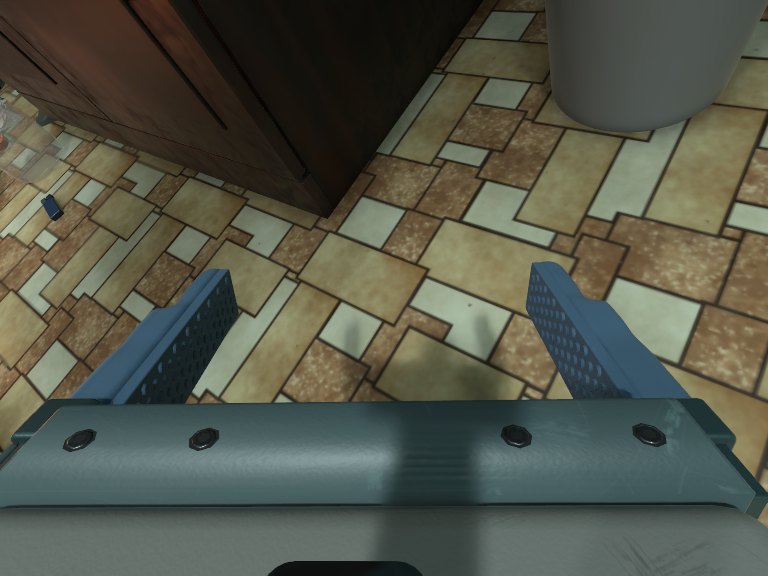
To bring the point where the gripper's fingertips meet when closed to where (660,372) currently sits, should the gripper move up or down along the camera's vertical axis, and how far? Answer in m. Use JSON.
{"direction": "down", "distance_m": 0.019}

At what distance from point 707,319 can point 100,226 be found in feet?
2.923

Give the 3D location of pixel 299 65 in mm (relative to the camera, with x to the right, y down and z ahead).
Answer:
(-92, -243, 471)

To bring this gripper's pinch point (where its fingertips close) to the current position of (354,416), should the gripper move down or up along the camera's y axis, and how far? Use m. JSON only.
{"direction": "down", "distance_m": 0.022}

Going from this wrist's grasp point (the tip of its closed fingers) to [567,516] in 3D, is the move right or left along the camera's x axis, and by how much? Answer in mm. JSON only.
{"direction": "right", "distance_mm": 25}

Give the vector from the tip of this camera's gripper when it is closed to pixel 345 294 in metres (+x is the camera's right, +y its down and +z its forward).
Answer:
(-0.046, 0.008, 0.366)

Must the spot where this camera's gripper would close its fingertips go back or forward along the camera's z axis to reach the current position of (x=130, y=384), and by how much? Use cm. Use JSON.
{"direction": "back", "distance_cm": 6.0}

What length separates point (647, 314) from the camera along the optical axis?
1.339 feet

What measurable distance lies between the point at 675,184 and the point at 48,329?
0.883 metres

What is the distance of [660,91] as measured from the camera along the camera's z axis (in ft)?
1.483

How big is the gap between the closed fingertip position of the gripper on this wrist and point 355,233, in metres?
0.415

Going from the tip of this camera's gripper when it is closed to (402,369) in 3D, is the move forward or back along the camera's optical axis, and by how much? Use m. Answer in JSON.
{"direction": "forward", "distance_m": 0.296}

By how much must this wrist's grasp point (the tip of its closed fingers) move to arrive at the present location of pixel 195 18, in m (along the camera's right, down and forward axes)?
(-0.160, -0.231, 0.207)

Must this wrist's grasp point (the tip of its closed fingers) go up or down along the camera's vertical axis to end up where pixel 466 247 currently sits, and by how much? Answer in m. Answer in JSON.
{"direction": "up", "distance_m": 0.048}

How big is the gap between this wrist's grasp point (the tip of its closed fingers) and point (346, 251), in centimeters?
40.3

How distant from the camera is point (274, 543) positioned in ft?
0.177

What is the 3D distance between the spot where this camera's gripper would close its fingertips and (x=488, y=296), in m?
0.325

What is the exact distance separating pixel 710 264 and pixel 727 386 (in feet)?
0.389

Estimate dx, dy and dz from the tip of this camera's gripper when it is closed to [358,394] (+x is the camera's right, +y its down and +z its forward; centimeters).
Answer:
(-2.6, 11.4, 29.9)

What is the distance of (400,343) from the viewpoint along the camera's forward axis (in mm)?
475
